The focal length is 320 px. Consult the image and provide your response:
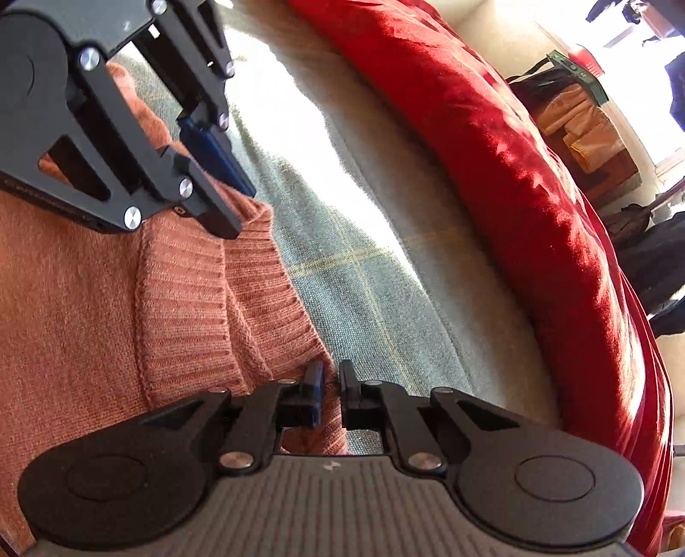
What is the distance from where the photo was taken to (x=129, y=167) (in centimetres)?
7.4

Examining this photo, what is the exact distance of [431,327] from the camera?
21.9 centimetres

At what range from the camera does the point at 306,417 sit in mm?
94

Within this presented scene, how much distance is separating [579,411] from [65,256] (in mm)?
453

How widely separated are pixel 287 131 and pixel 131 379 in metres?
0.208

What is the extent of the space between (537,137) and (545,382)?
47.8cm

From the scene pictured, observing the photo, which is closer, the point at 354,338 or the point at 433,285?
the point at 354,338

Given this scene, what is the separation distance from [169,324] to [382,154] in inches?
9.88

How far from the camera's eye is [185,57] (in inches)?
3.14

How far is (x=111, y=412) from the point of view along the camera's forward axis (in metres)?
0.096

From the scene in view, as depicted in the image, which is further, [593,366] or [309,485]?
[593,366]

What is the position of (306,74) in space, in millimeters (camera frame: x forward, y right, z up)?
(287, -29, 240)

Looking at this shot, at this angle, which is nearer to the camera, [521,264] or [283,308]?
[283,308]

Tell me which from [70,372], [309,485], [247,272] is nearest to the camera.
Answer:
[309,485]

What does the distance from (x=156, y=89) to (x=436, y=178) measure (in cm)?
28.6

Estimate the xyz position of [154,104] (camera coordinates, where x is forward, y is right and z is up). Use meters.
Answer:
(0.168, -0.125, 0.133)

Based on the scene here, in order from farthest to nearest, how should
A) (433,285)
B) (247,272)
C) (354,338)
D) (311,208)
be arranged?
(433,285)
(311,208)
(354,338)
(247,272)

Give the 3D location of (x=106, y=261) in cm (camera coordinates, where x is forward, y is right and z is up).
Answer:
(11.4, -10.0, 1.5)

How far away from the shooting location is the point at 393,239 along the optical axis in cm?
23.5

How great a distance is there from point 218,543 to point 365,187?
0.813 feet

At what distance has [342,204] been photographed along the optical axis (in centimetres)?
22.3

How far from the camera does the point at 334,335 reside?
17.4cm

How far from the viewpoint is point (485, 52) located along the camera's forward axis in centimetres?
144.0
